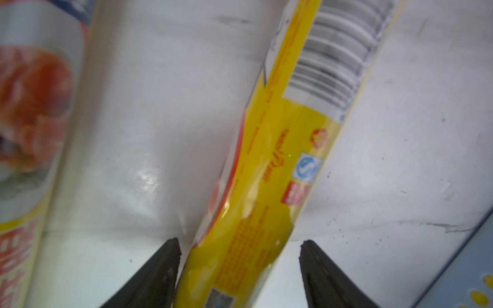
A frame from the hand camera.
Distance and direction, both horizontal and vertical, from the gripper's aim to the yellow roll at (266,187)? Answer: Right: 0.8 centimeters / up: 5.1 centimeters
